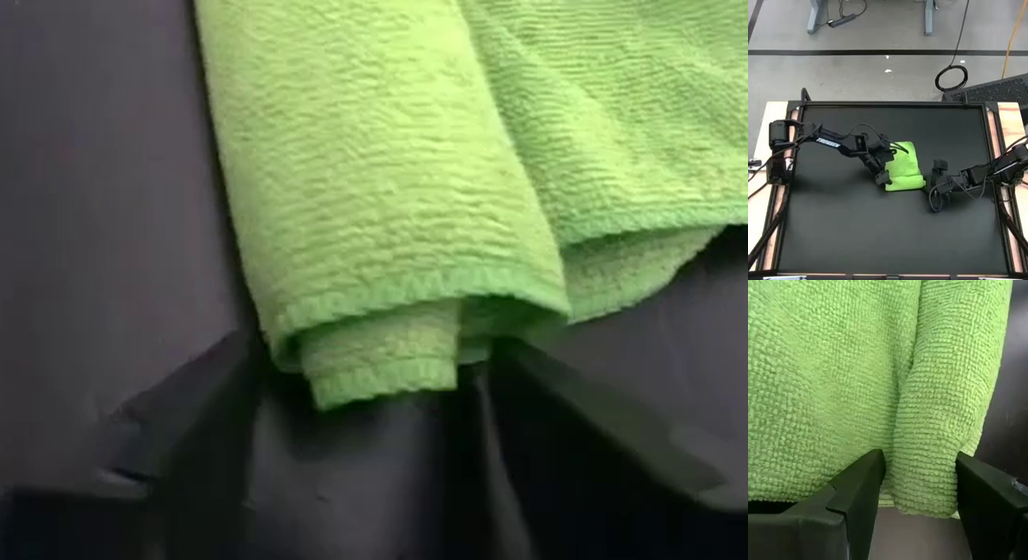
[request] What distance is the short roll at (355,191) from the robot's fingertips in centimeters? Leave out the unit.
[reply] 3.0
